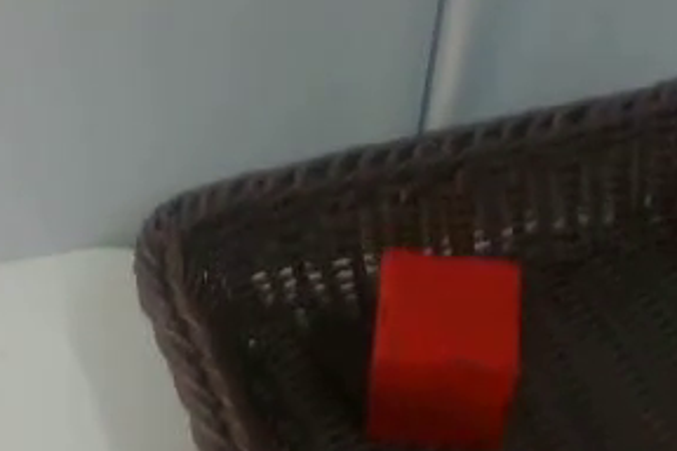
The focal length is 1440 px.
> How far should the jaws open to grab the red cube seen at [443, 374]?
1.9 inches
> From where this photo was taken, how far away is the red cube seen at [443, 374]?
19.0 inches
